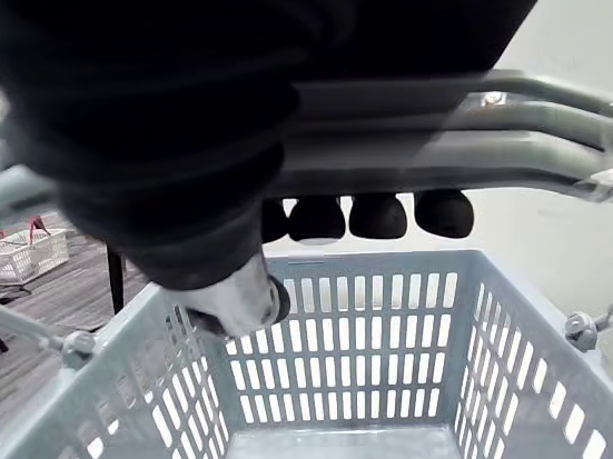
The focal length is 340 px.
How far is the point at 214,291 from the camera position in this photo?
0.076 m

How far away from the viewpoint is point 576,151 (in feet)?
0.224

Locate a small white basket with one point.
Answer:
[19,253]

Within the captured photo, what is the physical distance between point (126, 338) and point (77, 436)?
0.052 m

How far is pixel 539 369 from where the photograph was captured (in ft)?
0.528

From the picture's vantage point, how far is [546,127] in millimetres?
68

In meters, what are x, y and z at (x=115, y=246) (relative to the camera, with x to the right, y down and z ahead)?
(-0.035, 0.003, 0.062)

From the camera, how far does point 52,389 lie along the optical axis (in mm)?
122

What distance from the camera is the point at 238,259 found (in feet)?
0.235

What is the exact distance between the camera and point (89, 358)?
0.139m

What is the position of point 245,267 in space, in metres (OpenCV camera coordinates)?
(-0.014, 0.008, 0.075)

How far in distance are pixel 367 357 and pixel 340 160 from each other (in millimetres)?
271

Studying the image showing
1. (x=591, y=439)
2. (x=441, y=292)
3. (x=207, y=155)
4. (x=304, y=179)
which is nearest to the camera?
(x=207, y=155)

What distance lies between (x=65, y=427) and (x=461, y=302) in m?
0.261

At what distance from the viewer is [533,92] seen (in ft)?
0.218

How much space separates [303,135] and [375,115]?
0.051ft

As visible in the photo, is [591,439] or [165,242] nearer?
[165,242]

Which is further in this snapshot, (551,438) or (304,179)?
(551,438)
